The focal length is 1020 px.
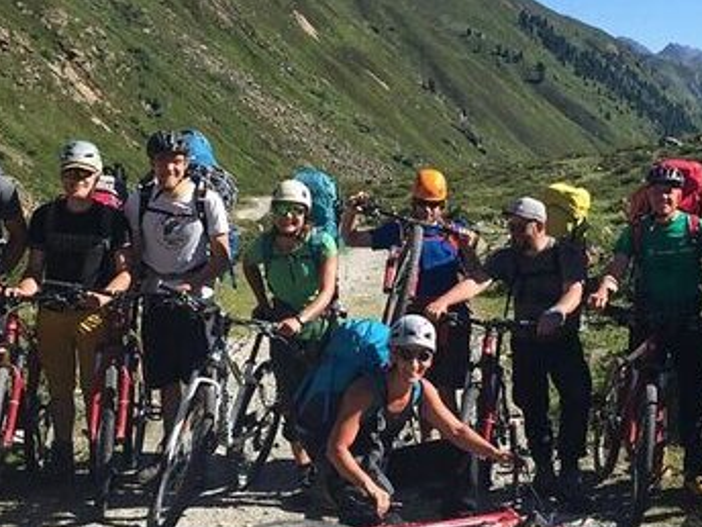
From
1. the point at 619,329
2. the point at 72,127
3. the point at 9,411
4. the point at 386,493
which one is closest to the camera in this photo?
the point at 386,493

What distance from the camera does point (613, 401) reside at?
29.7 ft

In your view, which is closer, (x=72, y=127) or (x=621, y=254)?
(x=621, y=254)

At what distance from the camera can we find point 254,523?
872 centimetres

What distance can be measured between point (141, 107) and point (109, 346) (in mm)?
65731

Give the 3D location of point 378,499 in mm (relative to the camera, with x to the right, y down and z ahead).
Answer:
(200, 1617, 7143)

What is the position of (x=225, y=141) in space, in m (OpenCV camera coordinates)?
(-9.57, -9.42, 80.35)

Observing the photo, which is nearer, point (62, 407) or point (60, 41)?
point (62, 407)

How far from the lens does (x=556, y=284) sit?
847cm

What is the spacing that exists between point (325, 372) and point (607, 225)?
21543 millimetres

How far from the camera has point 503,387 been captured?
8651 mm

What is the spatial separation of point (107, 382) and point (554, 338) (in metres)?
3.73

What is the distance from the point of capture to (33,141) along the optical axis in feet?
182

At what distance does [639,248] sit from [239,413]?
3784 millimetres

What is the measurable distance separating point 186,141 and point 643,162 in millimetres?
50866

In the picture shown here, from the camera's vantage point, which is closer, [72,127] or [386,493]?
[386,493]

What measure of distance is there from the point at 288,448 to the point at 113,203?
324cm

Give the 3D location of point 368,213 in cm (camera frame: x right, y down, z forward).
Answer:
(17, -46, 938)

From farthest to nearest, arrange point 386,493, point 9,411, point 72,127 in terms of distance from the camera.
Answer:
point 72,127 → point 9,411 → point 386,493

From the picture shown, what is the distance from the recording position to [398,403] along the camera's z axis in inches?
285

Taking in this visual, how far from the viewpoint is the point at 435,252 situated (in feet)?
30.1

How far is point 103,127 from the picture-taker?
66.1 meters

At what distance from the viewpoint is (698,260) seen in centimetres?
830
